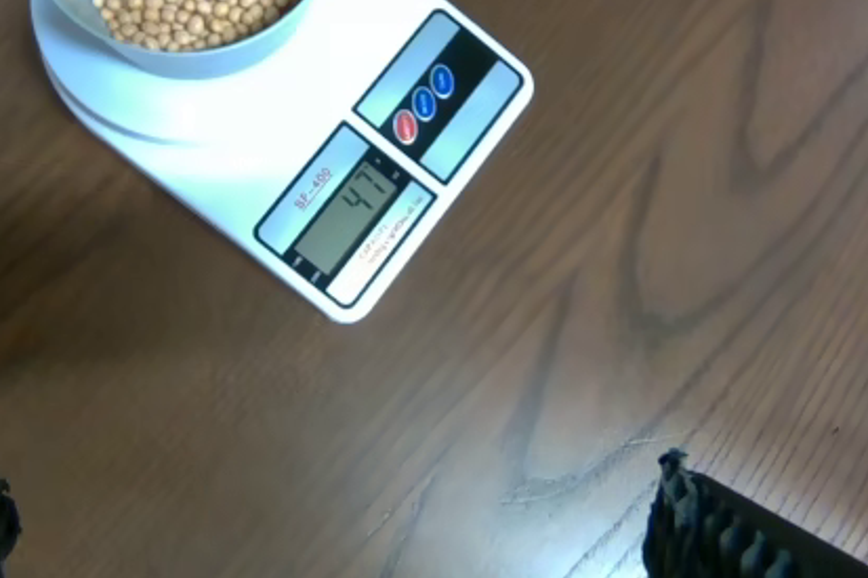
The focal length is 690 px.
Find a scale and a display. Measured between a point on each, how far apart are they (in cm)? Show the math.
Scale: pixel (318, 150), depth ≈ 30.7 cm
Display: pixel (352, 213), depth ≈ 30.6 cm
Difference across the image ≈ 3.2 cm
Depth difference = 30.7 - 30.6 = 0.1 cm
Total distance = √(difference across the image² + depth difference²) = √(3.2² + 0.1²) = 3.2 cm
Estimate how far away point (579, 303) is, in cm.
32.1
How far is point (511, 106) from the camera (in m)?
0.32
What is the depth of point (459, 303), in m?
0.32
